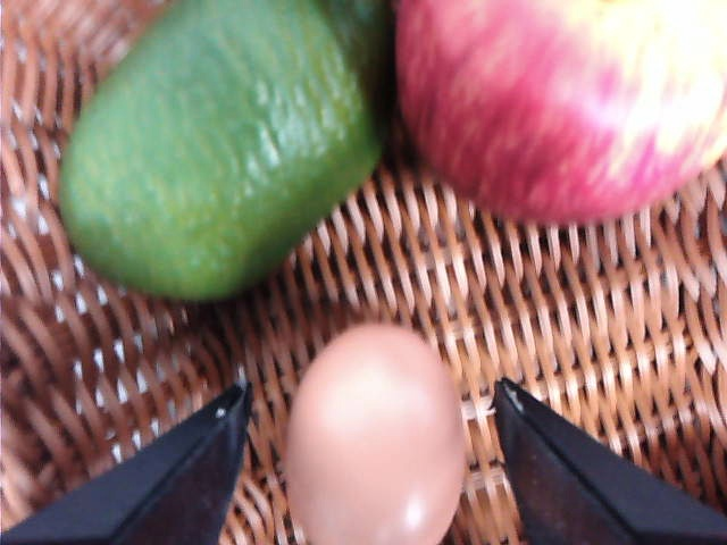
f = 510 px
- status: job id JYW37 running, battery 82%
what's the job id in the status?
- The job id is JYW37.
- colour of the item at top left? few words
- Green
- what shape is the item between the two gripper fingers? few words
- Oval, slightly tapered
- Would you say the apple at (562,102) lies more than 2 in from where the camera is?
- yes
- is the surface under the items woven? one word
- Yes
